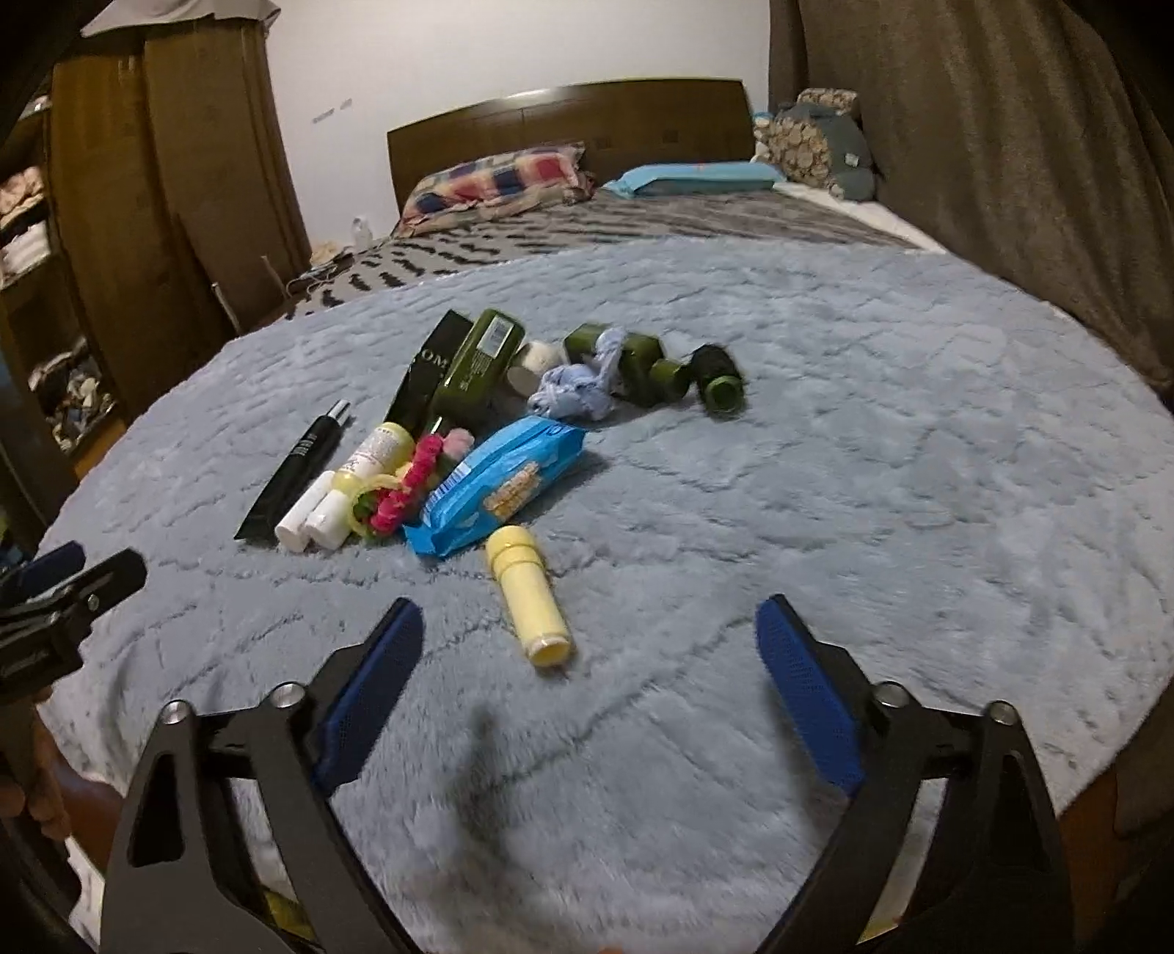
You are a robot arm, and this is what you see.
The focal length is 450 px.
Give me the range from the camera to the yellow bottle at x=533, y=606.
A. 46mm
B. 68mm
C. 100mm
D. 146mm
D
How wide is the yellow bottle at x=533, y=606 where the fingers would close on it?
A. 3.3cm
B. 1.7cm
B
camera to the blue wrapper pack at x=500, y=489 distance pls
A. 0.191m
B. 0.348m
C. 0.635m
A
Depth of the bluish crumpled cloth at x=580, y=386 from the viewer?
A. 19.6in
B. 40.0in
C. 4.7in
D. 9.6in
D
